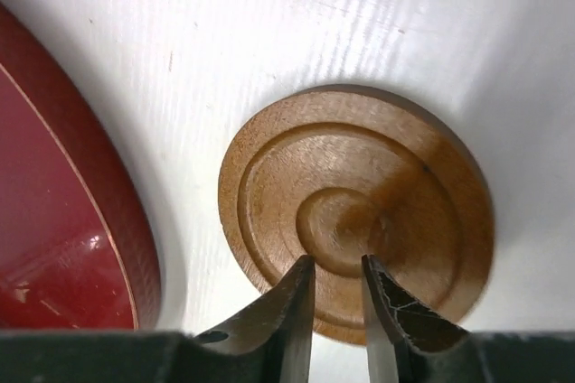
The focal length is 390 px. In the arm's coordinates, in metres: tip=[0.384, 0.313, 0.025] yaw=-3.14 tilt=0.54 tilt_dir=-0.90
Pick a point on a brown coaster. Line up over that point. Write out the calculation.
Brown coaster: at (350, 178)
Where the gripper would land: (345, 250)
Offset right in the picture: about 0.002 m
Offset up in the picture: about 0.032 m
Picture right, in the arm's axes = (cos(yaw), sin(yaw)) = (cos(-3.14), sin(-3.14)) = (-1.000, -0.002)
Picture up, in the arm's axes = (-sin(yaw), cos(yaw)) = (0.002, -1.000)
Move = offset right * picture right + offset up * picture up = 0.002 * (-1.000, -0.002) + 0.032 * (0.002, -1.000) = (-0.002, -0.032) m
Target = tip + move = (0.384, 0.313) + (-0.002, -0.032) = (0.382, 0.281) m
Distance to move = sqrt((-0.002)^2 + (-0.032)^2) = 0.032 m
Lined up already (within 0.02 m)? 0.032 >= 0.02, so no
